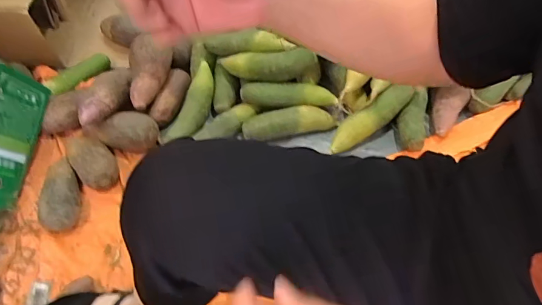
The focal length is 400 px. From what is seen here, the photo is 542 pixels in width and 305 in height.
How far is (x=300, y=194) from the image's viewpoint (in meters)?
0.381

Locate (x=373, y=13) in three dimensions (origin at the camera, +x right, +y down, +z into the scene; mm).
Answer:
(84, -115, 329)

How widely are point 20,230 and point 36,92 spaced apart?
0.897ft

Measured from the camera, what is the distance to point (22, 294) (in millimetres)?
693

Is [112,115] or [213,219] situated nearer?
[213,219]

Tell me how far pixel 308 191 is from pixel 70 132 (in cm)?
71.0

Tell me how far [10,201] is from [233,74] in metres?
0.502

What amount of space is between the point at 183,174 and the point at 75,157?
0.499m

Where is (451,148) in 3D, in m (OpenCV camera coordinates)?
(0.372, -0.008, 0.822)

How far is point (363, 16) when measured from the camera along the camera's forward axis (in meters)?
0.329

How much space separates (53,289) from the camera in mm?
689

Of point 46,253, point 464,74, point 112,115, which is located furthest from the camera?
point 112,115

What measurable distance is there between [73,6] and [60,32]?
107 mm

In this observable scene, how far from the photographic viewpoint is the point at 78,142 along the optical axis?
2.588 feet

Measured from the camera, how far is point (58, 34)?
1058 mm

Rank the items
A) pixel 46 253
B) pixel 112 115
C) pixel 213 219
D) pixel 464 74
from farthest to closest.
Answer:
pixel 112 115 > pixel 46 253 > pixel 213 219 > pixel 464 74

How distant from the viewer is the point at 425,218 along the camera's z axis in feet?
1.192

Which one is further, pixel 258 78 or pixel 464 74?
pixel 258 78

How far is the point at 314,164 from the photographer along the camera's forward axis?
0.383 meters

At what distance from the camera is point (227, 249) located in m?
0.386

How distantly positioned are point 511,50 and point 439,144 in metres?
0.555

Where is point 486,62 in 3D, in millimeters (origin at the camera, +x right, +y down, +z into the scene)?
(176, -74, 327)
